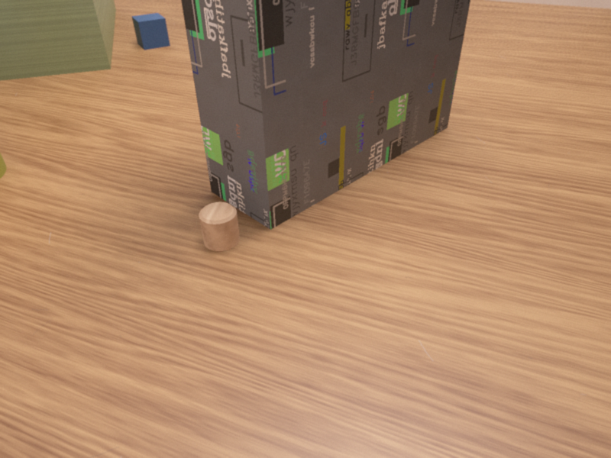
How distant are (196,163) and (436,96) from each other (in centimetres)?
18.7

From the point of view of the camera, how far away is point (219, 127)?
0.275m

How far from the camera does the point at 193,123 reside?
40.8 cm

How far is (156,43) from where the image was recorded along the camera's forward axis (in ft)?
1.906

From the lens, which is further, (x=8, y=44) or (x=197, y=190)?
(x=8, y=44)

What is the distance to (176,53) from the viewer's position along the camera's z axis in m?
0.567

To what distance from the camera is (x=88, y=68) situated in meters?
0.516

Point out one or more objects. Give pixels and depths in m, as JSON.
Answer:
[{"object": "cylinder", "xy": [219, 226], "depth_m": 0.257}]

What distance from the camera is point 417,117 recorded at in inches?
13.77

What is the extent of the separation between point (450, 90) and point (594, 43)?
33.5 cm

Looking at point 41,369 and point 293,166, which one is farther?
point 293,166

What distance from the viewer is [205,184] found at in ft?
1.075

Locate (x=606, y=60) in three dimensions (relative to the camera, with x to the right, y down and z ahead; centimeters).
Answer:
(33.3, -18.6, 52.4)

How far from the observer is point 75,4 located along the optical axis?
1.571 ft

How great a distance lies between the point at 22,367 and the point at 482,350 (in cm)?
20.3

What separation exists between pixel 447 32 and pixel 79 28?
37.8 centimetres

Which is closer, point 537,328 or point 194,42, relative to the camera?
point 537,328

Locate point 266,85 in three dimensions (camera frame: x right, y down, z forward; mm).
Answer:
(-19, -71, 233)
